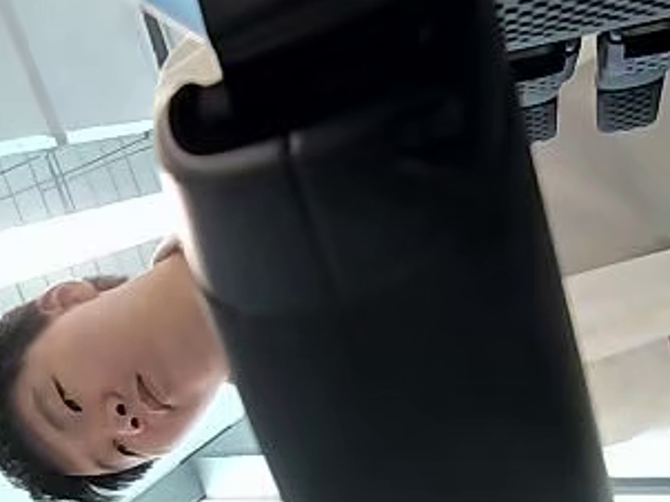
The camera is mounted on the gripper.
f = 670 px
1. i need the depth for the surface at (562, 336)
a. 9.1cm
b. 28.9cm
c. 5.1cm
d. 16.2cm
c
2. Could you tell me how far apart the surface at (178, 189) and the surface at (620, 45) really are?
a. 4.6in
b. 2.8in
a
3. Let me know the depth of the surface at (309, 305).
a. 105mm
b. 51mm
b
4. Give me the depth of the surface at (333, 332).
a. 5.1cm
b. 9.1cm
a
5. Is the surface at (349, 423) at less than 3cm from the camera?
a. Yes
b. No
b
